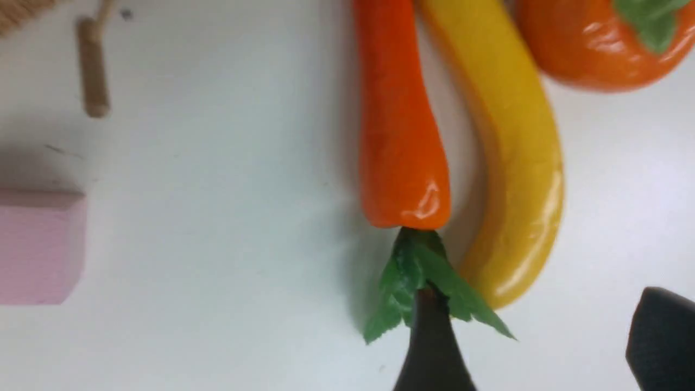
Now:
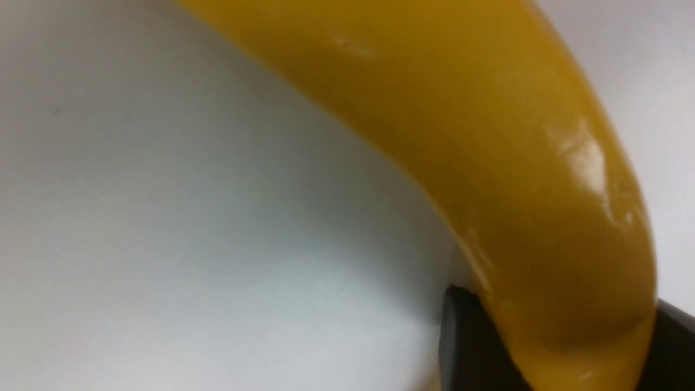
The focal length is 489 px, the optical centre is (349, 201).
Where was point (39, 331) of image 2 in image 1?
[293, 295]
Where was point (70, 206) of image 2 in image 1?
[320, 232]
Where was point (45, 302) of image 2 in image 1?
[299, 279]
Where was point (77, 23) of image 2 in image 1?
[337, 159]
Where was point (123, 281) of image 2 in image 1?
[333, 269]
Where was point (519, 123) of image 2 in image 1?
[501, 190]
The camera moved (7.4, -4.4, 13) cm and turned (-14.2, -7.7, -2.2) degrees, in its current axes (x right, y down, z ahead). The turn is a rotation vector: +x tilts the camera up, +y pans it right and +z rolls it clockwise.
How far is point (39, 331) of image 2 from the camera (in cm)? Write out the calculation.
In image 1: (293, 295)
Lens distortion: small
With the camera's turn undone = (293, 295) rotated by (14.2, 7.7, 2.2) degrees = (358, 171)
Parallax in x = 358 − 39 = 319 px
Pixels from centre = 358 − 349 = 9 px
Depth = (focal length × move right − pixels from centre × move ahead) / parallax = (489 × 7.4 − 9 × 13) / 319 = (3618.6 − 117) / 319 = 3501.6 / 319 = 11.0 cm
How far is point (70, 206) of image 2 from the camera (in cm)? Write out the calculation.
In image 1: (320, 232)
Lens distortion: small
With the camera's turn undone = (320, 232) rotated by (14.2, 7.7, 2.2) degrees = (387, 110)
Parallax in x = 387 − 70 = 317 px
Pixels from centre = 387 − 349 = 38 px
Depth = (focal length × move right − pixels from centre × move ahead) / parallax = (489 × 7.4 − 38 × 13) / 317 = (3618.6 − 494) / 317 = 3124.6 / 317 = 9.9 cm
